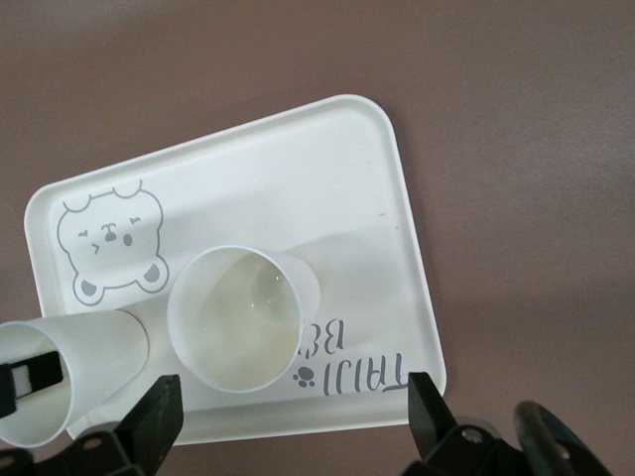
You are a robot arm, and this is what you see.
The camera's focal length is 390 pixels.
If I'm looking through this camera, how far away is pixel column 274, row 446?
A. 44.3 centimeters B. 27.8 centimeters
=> B
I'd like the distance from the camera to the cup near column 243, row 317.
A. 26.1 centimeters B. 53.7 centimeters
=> A
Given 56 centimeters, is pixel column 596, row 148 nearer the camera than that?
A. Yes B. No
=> A
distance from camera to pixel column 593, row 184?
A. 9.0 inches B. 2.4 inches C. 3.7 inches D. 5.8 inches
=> A
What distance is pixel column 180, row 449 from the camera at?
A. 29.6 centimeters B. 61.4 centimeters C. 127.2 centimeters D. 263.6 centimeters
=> A
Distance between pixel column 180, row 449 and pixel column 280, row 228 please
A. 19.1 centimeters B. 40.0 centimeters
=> A
